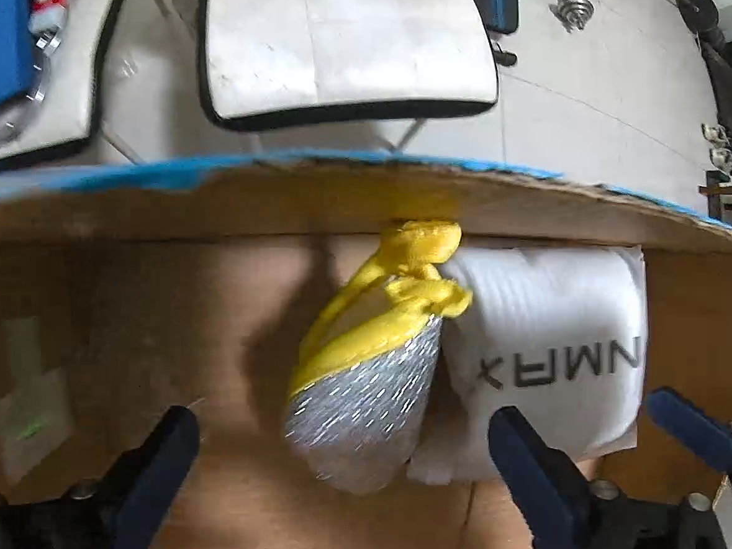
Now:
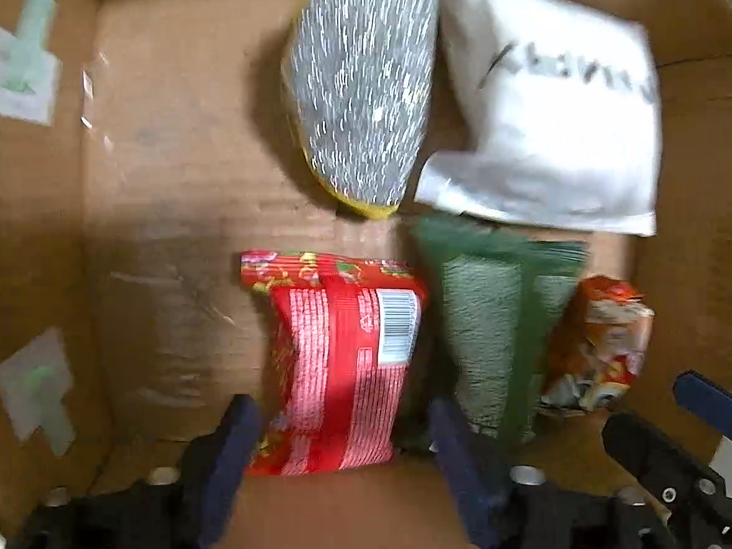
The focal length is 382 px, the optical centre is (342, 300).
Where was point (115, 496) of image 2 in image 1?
on the gripper
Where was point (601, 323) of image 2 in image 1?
hidden
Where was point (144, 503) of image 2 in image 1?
on the gripper
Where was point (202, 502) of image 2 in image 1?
on the gripper
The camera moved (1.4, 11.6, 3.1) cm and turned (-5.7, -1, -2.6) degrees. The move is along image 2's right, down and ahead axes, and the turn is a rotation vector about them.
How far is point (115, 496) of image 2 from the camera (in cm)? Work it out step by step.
Match in image 1: it moves with the camera, so can't triangulate
Estimated depth ~ 6.8 cm
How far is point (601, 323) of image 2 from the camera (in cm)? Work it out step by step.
Match in image 1: hidden, so can't triangulate
Estimated depth ~ 12.9 cm
